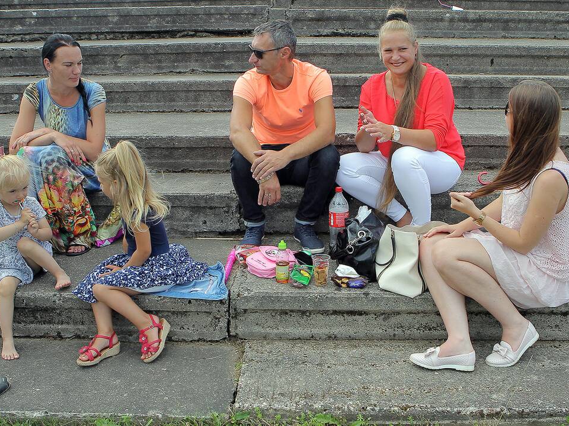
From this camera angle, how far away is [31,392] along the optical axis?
250cm

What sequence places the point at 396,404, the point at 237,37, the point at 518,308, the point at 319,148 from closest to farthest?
the point at 396,404 → the point at 518,308 → the point at 319,148 → the point at 237,37

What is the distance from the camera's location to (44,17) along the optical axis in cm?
608

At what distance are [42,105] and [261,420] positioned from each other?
2.59m

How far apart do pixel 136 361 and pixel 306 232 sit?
1305 mm

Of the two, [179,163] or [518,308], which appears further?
[179,163]

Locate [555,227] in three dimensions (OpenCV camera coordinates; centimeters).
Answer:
(129, 7, 254)

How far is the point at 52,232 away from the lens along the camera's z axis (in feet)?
10.7

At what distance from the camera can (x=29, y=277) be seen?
2990 millimetres

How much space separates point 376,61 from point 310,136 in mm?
2334

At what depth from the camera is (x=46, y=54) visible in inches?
134

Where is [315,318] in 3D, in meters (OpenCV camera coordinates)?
(0.17, 0.57, 2.86)

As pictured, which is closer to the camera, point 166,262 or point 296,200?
point 166,262

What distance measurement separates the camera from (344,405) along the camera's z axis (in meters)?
2.36

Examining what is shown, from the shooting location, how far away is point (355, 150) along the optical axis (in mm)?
3956

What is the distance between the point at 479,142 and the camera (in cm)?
394

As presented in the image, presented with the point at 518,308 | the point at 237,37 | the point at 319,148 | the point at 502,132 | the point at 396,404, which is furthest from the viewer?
the point at 237,37

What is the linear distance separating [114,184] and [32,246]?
0.66m

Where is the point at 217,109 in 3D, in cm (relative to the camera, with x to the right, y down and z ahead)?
(-62, -97, 494)

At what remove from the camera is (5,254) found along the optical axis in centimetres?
295

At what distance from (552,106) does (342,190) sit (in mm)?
1353

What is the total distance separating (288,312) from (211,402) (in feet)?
2.14

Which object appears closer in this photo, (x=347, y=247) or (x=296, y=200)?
(x=347, y=247)
